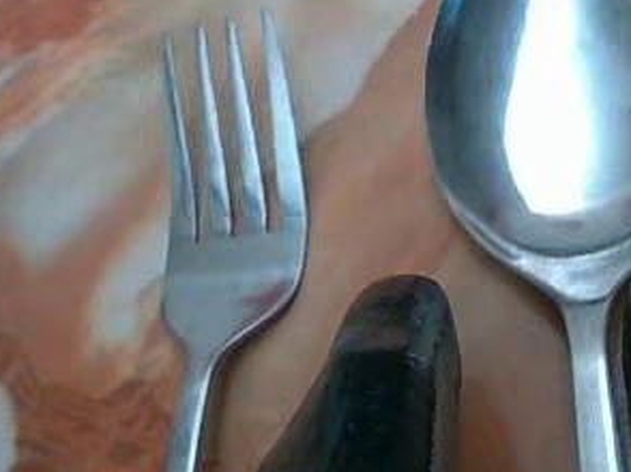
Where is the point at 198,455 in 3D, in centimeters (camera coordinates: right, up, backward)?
(-1.5, -3.0, -11.9)

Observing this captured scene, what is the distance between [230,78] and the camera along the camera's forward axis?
0.526ft

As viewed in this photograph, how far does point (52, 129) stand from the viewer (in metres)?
0.171

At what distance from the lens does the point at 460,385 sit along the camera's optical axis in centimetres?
10.7

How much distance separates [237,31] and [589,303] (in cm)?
9.1

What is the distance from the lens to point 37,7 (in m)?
0.197

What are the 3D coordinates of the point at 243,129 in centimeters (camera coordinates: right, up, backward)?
(-1.2, 1.8, -15.1)

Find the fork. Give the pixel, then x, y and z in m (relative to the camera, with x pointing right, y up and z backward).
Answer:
(226,217), at (-0.014, 0.003, -0.141)

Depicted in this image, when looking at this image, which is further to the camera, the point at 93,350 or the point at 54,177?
the point at 54,177

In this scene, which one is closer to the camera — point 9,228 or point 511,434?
point 511,434

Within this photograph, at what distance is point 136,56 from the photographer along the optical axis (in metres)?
0.175

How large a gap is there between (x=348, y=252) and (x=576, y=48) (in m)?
0.047

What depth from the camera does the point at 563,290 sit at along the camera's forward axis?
0.113m

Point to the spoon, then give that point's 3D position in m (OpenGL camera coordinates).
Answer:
(569, 91), at (0.038, 0.022, -0.126)

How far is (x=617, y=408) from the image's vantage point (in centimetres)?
10.1

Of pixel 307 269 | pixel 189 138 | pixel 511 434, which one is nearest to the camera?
pixel 511 434

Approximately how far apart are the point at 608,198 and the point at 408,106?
0.038 metres

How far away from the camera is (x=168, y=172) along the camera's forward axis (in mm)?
153

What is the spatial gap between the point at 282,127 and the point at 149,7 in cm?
5.5
